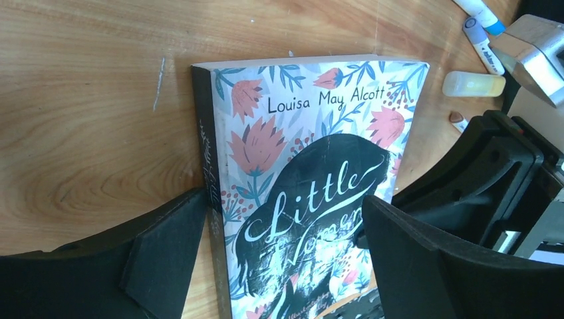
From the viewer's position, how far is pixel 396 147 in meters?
0.193

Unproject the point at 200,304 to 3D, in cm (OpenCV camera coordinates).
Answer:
(-5.4, 8.9, 17.8)

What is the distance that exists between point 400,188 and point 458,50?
0.468 feet

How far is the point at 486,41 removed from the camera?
10.70 inches

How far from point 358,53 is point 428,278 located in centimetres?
15.0

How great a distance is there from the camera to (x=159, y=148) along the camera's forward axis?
12.9 centimetres

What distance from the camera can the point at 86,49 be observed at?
0.100 metres

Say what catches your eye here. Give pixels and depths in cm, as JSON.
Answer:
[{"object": "pale yellow stick", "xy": [474, 84], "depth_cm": 27.8}, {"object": "book", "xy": [306, 167], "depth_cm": 15.5}]

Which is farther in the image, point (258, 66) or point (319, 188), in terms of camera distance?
point (319, 188)

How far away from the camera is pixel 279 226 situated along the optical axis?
0.162 m

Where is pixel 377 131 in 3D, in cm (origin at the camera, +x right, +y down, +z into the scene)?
(5.5, -1.9, 17.5)

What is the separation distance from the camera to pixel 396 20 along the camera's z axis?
0.650 feet

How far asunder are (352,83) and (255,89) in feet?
0.183

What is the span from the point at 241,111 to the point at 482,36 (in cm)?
26.8

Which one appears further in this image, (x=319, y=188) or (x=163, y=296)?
(x=319, y=188)

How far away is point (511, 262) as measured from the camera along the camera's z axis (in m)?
0.064

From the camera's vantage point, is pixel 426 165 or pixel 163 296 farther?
pixel 426 165

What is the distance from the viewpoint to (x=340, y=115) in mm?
152
